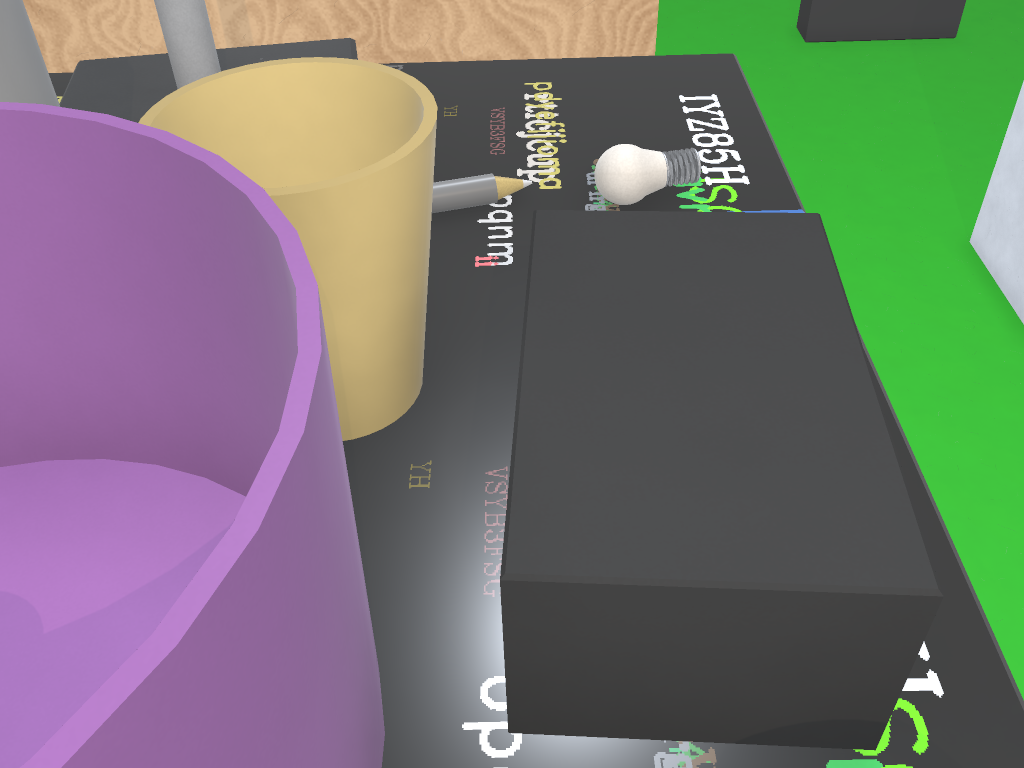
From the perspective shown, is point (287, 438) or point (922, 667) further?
point (922, 667)

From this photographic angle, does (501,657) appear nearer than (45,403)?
Yes

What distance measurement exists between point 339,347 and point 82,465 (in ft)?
0.24

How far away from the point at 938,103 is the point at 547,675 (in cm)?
257.0

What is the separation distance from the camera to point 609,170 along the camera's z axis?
1.039 ft

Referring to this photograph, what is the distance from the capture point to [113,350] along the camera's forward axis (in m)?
0.21

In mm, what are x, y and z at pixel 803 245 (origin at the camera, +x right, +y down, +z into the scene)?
(66, -32, 221)

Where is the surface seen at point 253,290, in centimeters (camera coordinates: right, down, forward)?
(-4.5, -1.6, 17.1)

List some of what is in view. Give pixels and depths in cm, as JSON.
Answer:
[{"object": "bulb", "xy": [643, 172], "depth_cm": 31.6}]

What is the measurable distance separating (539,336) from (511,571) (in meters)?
0.06

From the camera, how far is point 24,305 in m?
0.21

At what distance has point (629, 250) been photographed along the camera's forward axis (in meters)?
0.22

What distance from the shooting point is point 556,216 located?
23.3 cm

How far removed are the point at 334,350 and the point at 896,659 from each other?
5.22 inches

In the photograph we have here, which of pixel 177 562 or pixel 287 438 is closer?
pixel 287 438

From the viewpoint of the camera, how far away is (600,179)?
0.32 m

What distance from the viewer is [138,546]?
0.716ft

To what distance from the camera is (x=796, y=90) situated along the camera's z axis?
2.47 meters
